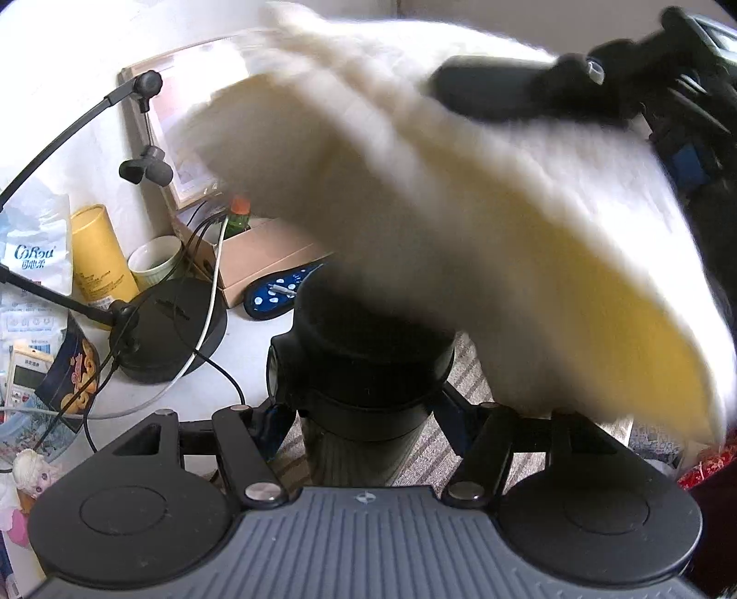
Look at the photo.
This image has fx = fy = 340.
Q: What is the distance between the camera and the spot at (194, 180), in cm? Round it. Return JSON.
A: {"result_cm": 42}
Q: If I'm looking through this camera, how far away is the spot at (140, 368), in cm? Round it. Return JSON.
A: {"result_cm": 32}
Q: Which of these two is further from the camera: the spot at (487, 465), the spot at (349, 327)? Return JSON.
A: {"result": "spot at (349, 327)"}
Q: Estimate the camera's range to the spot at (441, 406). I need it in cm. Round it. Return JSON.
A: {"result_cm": 12}
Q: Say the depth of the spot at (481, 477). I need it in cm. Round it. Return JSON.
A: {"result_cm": 6}
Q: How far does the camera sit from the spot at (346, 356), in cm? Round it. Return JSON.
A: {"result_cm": 9}
